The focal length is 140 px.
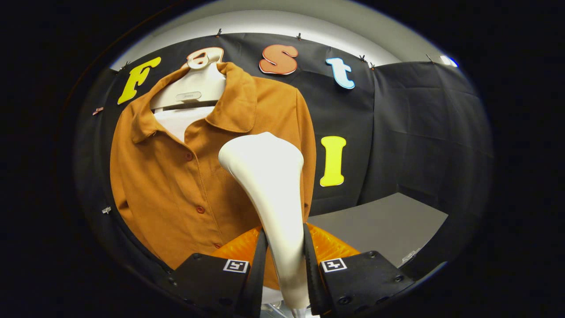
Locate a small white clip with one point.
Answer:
[106,210]

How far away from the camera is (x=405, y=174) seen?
0.709 metres

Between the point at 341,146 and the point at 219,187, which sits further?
the point at 341,146

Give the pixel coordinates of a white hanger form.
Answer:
(194, 90)

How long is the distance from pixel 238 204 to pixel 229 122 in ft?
0.467

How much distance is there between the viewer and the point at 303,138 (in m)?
0.240

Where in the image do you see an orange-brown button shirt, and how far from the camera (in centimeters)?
[176,185], 17.6 centimeters

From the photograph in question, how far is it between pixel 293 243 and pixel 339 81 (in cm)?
91.0

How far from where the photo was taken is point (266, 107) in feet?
0.689

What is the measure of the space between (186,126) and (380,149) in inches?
42.75

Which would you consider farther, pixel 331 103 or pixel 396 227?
pixel 331 103

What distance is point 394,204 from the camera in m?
0.411

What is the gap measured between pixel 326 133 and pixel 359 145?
0.275m

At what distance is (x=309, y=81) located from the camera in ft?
2.102

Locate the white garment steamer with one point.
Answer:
(269, 185)

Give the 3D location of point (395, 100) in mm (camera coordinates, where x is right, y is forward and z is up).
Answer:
(767, 695, 517)

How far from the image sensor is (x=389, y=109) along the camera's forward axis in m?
0.759

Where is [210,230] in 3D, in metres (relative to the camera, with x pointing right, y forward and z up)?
(-0.130, 0.202, -0.130)

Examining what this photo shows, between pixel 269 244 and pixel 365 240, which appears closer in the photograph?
pixel 269 244

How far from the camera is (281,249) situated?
10.3 cm

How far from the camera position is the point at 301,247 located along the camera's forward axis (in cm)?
10.6

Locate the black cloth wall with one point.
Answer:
(419, 132)
